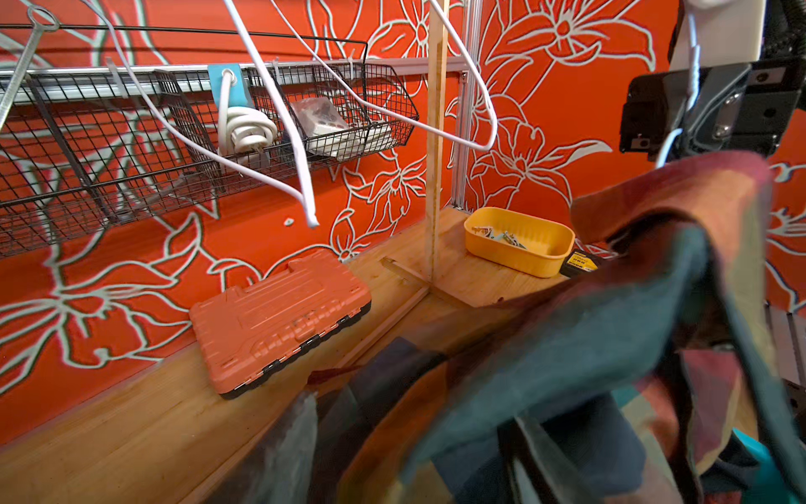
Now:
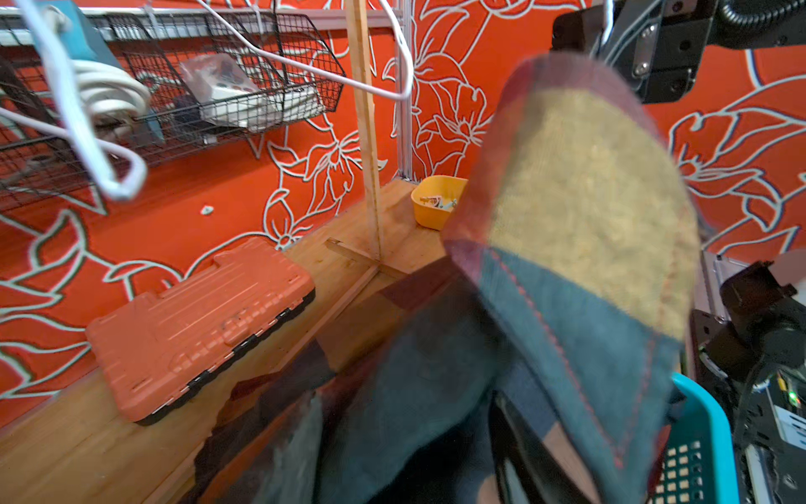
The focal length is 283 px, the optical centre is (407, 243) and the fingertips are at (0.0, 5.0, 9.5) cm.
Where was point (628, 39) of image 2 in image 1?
[714, 106]
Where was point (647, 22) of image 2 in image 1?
[733, 91]
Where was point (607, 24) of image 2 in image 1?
[692, 91]
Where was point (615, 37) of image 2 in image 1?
[701, 104]
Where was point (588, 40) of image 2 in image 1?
[671, 104]
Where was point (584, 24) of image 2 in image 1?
[666, 88]
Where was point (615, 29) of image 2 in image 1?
[700, 96]
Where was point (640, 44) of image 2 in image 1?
[723, 109]
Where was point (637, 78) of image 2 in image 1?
[717, 139]
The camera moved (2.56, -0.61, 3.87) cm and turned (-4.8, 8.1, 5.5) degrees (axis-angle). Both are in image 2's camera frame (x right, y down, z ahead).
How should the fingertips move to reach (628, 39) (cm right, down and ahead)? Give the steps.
In image 1: (714, 106)
Lens distortion: small, but non-square pixels can throw off triangulation
Depth ≈ 18.3 cm
Right of the camera ≈ 14.3 cm
Down from the camera ≈ -12.4 cm
From the fingertips = (right, down, depth) − fingertips = (14.3, -12.4, 18.3) − (0.0, 5.0, 9.5) = (14.3, -17.4, 8.8) cm
Would closing now pinch that exact spot? no
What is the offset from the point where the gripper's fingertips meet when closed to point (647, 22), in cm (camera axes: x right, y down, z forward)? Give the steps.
In image 1: (733, 91)
Lens distortion: small, but non-square pixels can throw off triangulation
Depth ≈ 18.7 cm
Right of the camera ≈ 15.9 cm
Down from the camera ≈ -13.7 cm
From the fingertips = (right, down, depth) − fingertips = (15.9, -13.7, 18.7) − (0.0, 5.0, 9.5) = (15.9, -18.7, 9.2) cm
Would closing now pinch that exact spot? no
